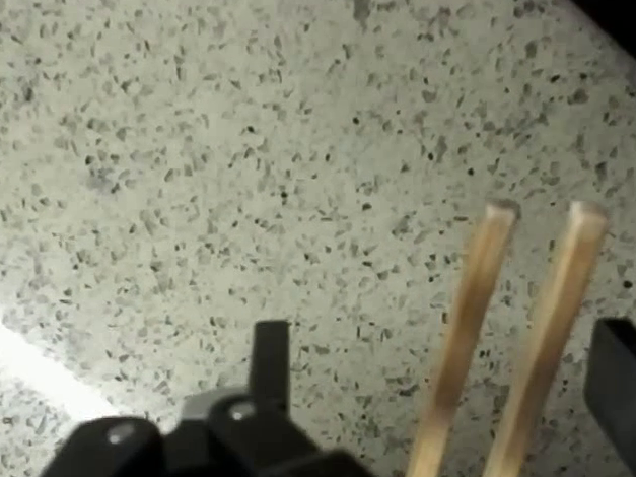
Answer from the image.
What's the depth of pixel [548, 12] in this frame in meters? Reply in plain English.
The distance between the lens and pixel [548, 12] is 0.240 m.
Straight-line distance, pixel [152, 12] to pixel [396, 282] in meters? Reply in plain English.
The 3D distance between pixel [152, 12] and pixel [396, 282] comes to 0.115 m.
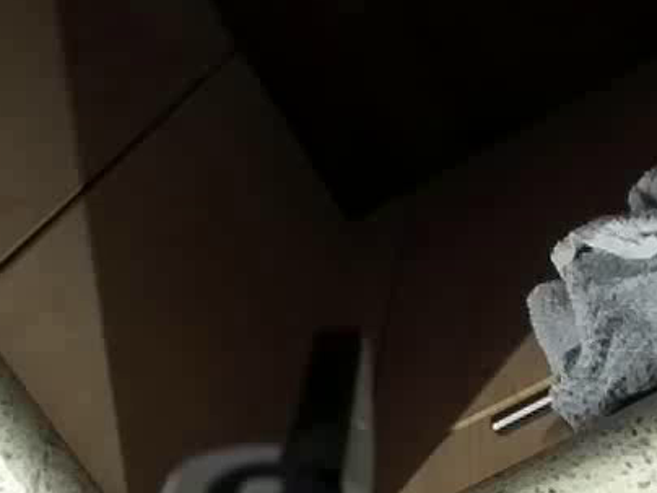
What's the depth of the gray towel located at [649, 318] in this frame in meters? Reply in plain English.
The distance between the lens and the gray towel located at [649, 318] is 0.568 m.
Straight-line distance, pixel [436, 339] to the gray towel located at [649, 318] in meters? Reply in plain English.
The 3D distance between pixel [436, 339] and the gray towel located at [649, 318] comes to 0.276 m.
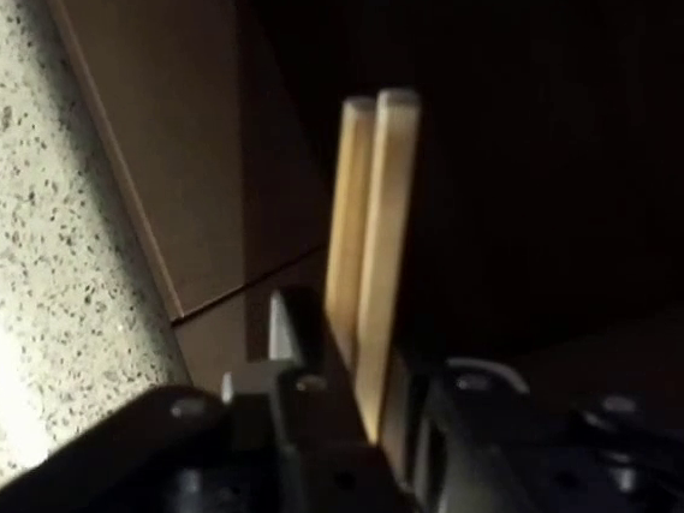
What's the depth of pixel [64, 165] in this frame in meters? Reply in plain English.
The distance between the lens and pixel [64, 165] is 0.407 m.
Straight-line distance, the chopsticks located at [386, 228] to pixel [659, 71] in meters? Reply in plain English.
The 3D distance between the chopsticks located at [386, 228] and pixel [659, 71] comes to 1.095 m.
